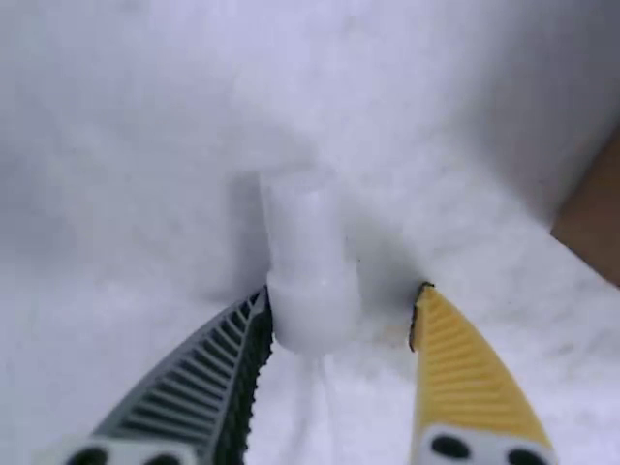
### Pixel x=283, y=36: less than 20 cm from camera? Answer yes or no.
Yes.

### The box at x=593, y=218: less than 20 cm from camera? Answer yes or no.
Yes.

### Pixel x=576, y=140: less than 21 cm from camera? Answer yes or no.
Yes.

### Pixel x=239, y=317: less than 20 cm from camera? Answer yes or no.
Yes.

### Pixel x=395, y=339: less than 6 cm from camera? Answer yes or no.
No.

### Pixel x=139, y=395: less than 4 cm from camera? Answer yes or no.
No.

